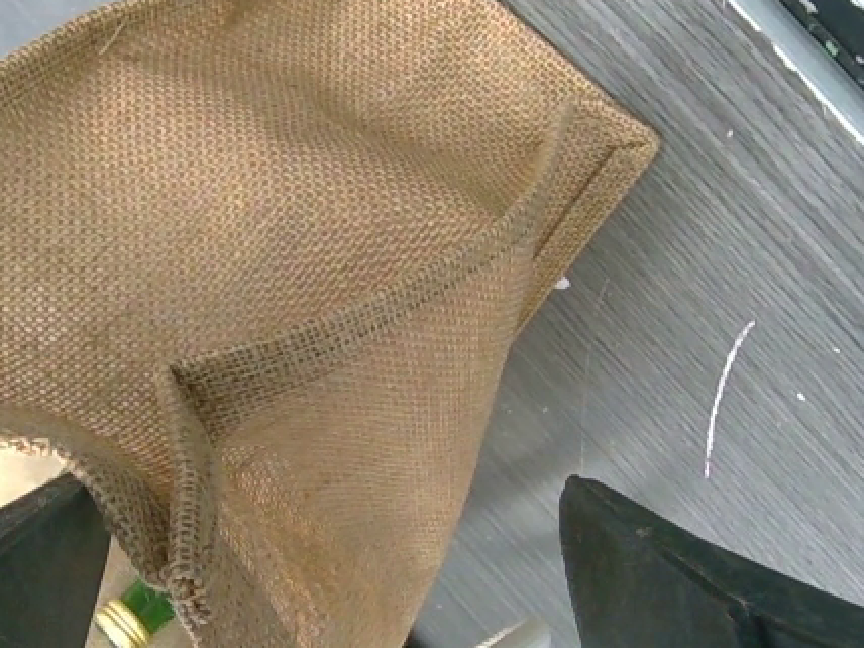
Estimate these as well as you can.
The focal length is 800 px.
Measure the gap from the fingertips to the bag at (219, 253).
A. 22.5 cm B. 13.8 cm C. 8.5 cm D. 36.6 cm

C.

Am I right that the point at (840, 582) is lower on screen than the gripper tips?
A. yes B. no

A.

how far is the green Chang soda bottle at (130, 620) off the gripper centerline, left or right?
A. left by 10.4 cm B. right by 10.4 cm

A.

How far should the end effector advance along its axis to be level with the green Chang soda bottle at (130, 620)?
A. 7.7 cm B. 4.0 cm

A.

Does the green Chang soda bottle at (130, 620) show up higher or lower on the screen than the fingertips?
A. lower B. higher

A.

